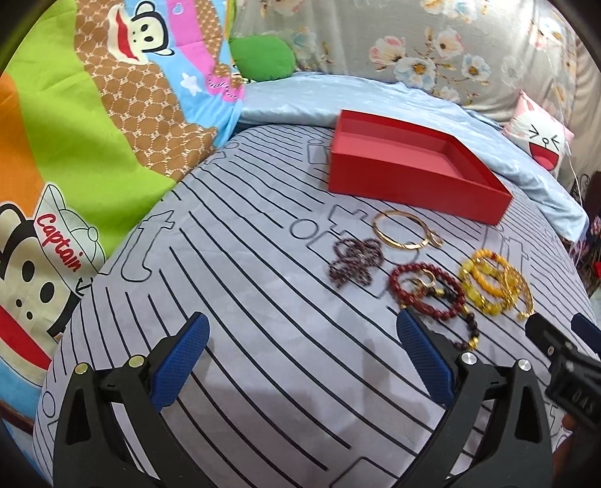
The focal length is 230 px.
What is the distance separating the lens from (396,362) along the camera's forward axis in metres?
0.127

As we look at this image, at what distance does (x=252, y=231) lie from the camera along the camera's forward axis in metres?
0.207

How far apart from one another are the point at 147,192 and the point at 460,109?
4.140ft

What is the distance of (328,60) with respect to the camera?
87.3 centimetres

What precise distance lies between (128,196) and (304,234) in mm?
232

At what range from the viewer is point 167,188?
0.897 ft

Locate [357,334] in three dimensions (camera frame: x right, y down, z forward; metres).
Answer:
(0.038, 0.060, 0.142)

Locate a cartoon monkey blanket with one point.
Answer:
(75, 150)

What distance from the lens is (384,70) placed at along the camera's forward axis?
85.8cm

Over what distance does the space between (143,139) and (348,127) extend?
1.204ft

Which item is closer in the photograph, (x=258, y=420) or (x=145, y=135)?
(x=258, y=420)

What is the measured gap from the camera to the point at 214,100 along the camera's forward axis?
0.412 metres

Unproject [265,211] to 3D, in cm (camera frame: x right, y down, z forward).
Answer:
(-3.5, -3.3, 23.0)

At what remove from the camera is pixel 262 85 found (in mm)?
684

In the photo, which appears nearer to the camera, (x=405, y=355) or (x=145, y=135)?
(x=405, y=355)

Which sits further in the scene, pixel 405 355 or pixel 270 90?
pixel 270 90

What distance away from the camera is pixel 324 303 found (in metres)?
0.159

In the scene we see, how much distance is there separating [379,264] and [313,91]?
0.634 metres
